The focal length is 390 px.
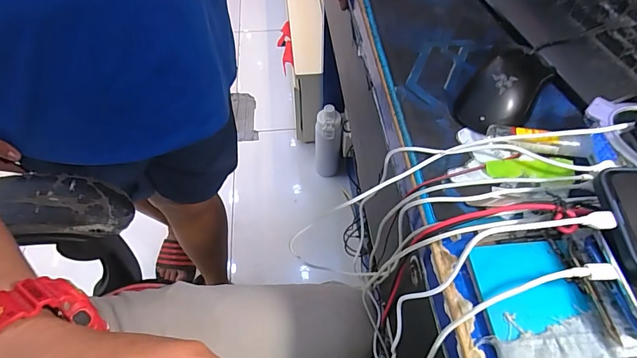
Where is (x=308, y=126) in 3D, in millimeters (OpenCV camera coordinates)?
(-34, -181, 1355)

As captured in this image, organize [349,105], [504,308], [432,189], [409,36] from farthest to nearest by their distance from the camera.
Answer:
[349,105], [409,36], [432,189], [504,308]

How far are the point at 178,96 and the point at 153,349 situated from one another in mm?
395

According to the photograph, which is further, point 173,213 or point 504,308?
point 173,213

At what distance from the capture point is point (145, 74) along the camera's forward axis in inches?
19.16

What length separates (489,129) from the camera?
0.397 metres

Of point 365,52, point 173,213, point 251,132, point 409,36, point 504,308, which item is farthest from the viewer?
point 251,132

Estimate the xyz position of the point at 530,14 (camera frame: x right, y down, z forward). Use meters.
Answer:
(0.249, -0.194, 0.462)

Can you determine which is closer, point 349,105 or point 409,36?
point 409,36

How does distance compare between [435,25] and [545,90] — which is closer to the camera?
[545,90]

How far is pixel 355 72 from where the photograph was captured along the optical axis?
1.067m

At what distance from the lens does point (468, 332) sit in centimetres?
27.9

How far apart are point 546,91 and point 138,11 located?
0.451 metres

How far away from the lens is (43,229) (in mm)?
416

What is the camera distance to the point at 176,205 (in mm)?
750

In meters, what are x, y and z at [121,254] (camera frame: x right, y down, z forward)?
(-0.261, 0.100, 0.520)

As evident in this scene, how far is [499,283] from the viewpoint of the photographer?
290mm

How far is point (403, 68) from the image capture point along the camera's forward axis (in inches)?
17.40

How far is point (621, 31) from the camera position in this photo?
42.4cm

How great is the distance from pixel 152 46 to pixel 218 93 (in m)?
0.117

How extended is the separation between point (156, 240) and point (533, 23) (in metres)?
0.999

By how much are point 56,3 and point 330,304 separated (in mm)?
468

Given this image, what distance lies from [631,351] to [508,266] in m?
0.086
